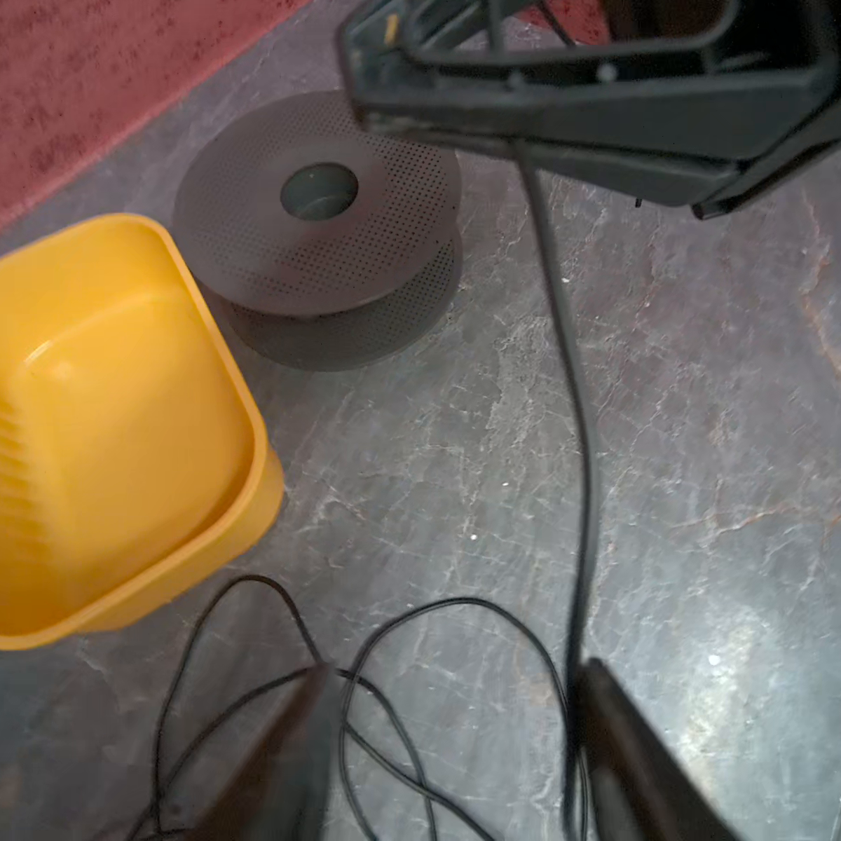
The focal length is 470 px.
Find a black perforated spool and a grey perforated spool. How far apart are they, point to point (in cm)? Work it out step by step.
Black perforated spool: pixel (344, 340), depth ~ 35.8 cm
Grey perforated spool: pixel (316, 255), depth ~ 30.6 cm
Gap in the image plane ~ 4.4 cm
Depth gap = 35.8 - 30.6 = 5.2 cm
Straight-line distance = sqrt(gap in the image plane**2 + depth gap**2) = sqrt(4.4**2 + 5.2**2) = 6.8 cm
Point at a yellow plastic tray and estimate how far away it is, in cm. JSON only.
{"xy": [101, 468], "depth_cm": 32.0}
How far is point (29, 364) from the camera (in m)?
0.350
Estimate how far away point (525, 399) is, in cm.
33.6
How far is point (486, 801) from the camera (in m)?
0.242
